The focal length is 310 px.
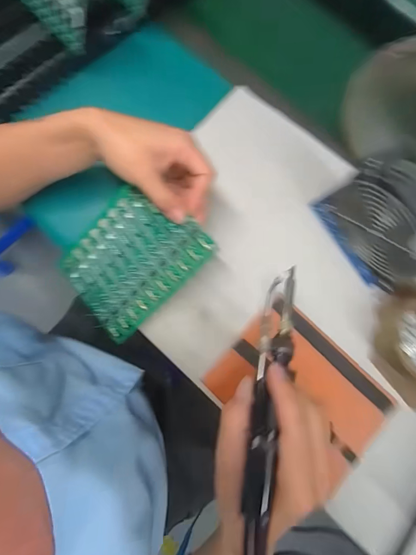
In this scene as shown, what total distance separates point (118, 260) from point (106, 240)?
0.087ft

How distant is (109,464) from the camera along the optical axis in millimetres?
318

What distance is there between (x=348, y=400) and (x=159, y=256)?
0.261 metres

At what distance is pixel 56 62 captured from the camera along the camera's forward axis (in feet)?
1.280

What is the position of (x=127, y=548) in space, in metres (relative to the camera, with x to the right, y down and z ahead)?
(-0.066, 0.226, 0.292)

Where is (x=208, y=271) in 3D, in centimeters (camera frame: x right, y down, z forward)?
(0.1, -0.9, 37.6)

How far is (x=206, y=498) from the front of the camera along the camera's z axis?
0.530 metres

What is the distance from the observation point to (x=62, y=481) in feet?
0.904

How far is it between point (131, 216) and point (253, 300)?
166mm

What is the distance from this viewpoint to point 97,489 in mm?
291

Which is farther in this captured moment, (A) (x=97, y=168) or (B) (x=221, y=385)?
(A) (x=97, y=168)

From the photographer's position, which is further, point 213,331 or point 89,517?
point 213,331

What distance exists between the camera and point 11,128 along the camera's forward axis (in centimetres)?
31.9

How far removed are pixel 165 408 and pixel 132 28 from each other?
56.2 centimetres

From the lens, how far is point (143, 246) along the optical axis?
1.119 ft

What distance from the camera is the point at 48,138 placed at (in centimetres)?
31.5

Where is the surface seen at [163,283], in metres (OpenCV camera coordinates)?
(-0.047, 0.004, 0.341)

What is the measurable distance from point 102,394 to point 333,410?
10.55 inches

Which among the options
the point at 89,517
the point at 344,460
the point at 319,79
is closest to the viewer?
the point at 89,517

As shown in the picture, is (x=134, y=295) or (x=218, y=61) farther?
(x=218, y=61)

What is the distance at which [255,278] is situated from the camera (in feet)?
1.225

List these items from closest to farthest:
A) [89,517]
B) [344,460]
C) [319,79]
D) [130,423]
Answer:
[89,517]
[344,460]
[130,423]
[319,79]

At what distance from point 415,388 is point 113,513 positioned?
324mm
